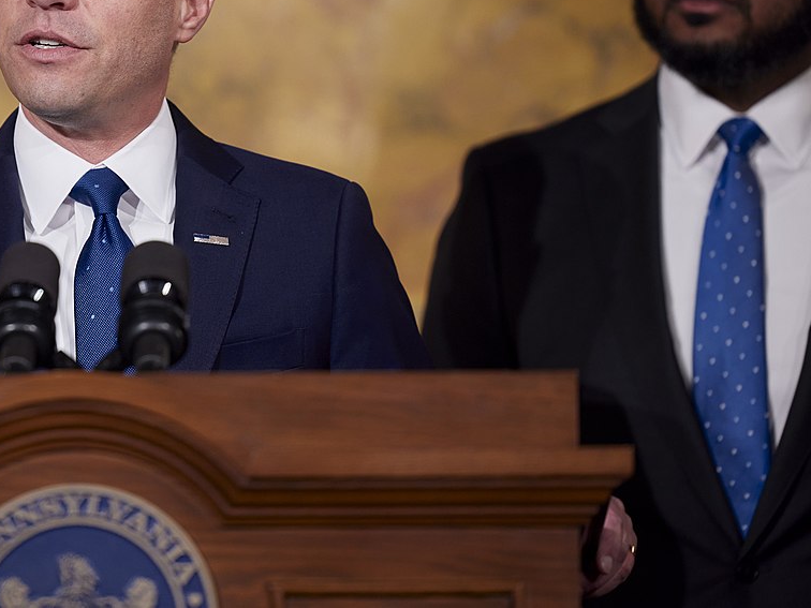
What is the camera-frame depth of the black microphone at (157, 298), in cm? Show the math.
Opposite edges: (153, 241), (153, 371)
Real size parallel to the image plane ≈ 9.1 cm
Size in pixels = 371 - 241 = 130 px
Focal length ≈ 8540 px
Distance = focal length * real size / size in pixels = 8540 * 9.1 / 130 = 597.8 cm
